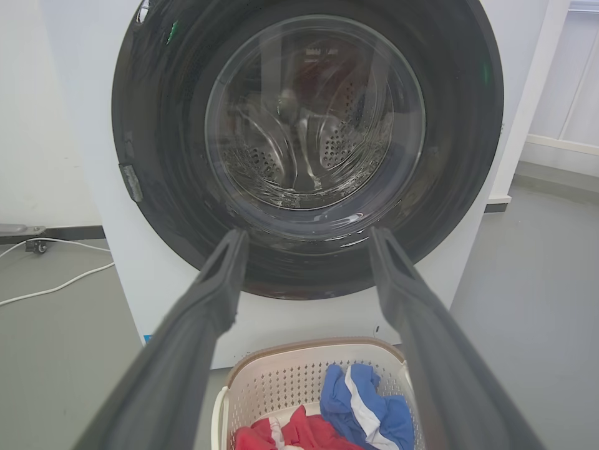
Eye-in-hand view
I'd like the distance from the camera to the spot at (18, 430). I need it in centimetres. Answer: It's 55.9 cm away.
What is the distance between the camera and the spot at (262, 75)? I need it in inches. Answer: It's 15.4 in away.
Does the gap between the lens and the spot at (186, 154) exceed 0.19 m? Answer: yes
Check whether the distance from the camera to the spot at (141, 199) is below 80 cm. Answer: yes
